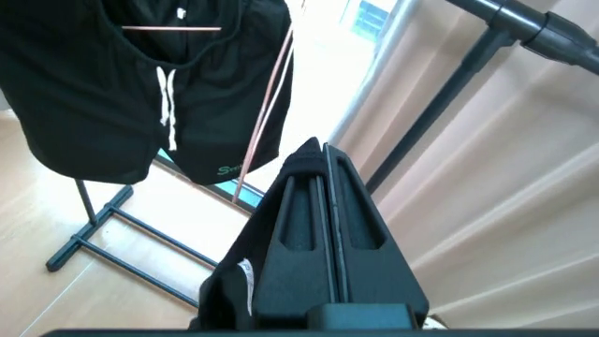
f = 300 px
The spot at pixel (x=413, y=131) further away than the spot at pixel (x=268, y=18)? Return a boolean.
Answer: False
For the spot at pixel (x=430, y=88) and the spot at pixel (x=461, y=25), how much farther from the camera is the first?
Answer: 8.2 cm.
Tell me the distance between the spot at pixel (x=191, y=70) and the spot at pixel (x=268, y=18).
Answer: 15.9 cm.
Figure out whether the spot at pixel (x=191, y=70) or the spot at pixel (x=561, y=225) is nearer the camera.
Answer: The spot at pixel (x=191, y=70).
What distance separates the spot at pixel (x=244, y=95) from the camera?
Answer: 61.4 cm.
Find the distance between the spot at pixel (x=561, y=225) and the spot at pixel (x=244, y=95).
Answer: 72.5 cm.
